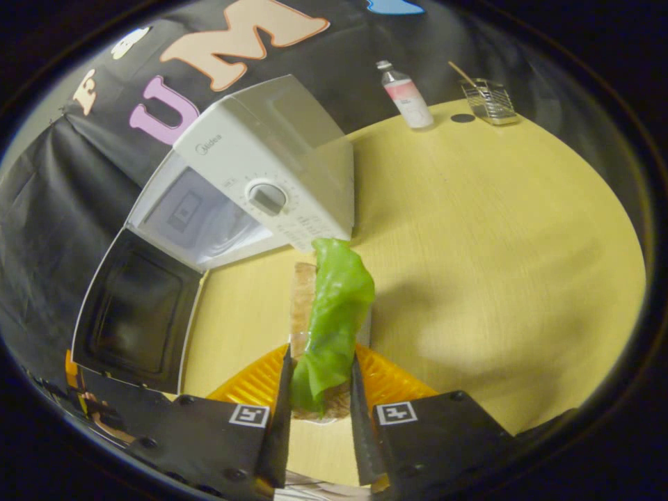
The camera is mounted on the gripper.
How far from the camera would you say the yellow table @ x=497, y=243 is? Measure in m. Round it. 0.19 m, roughly.
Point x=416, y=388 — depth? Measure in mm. 81 mm or so.
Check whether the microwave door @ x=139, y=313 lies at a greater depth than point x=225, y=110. Yes.
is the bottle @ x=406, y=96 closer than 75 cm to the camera Yes.
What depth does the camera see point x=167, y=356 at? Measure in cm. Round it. I'd say 32 cm.
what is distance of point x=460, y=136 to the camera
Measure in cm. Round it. Maybe 31 cm.
